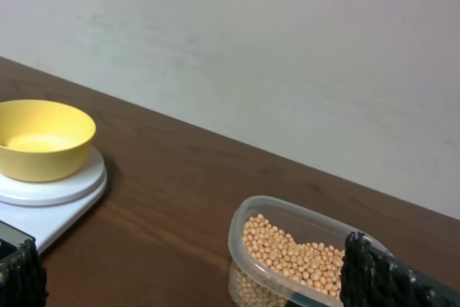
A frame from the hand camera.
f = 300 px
gripper left or right of the pale yellow bowl located at (35, 133)?

right

Would a 0.6 m advance along the gripper axis move the fingertips beyond the level of the pale yellow bowl located at (35, 133)?

yes

